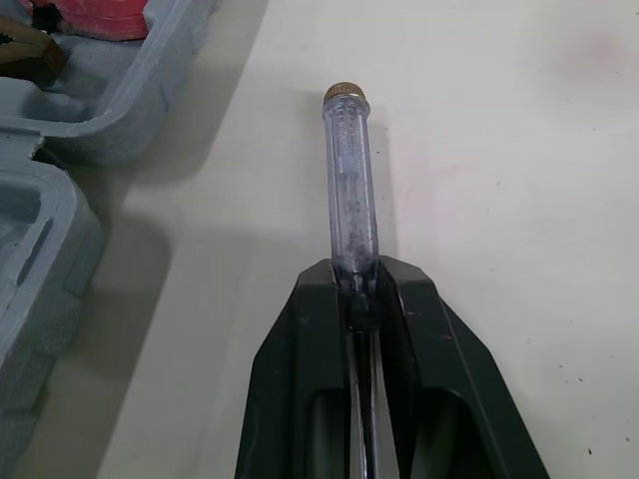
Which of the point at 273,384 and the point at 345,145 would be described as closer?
the point at 273,384

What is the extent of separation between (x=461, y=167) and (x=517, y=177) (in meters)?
0.017

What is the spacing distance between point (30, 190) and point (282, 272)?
0.063 metres

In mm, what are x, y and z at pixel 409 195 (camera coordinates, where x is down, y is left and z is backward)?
(-13, -26, -114)

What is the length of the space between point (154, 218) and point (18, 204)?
3.2 centimetres

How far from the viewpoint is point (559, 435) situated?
0.286ft

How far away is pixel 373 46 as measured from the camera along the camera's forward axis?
140 millimetres

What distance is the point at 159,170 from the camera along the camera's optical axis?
0.118 m

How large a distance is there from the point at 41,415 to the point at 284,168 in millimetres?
87

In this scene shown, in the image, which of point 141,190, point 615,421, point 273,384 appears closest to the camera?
point 273,384

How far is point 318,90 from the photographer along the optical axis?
0.132 m

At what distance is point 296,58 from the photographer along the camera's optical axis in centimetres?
13.8

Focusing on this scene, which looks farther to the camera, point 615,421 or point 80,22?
point 80,22

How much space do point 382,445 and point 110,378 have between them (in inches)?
2.55

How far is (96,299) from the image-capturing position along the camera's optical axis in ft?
0.329

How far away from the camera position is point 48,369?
88 millimetres

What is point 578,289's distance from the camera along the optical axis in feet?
0.332

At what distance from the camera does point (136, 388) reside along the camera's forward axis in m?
0.092

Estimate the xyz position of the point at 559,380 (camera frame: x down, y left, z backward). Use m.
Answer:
(0.034, -0.057, -0.092)

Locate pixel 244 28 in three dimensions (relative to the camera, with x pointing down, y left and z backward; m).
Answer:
(-0.078, 0.028, -0.145)

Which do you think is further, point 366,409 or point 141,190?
point 141,190

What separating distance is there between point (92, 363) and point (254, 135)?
0.255 feet

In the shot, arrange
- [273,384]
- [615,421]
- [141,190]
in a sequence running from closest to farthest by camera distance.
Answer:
[273,384]
[615,421]
[141,190]
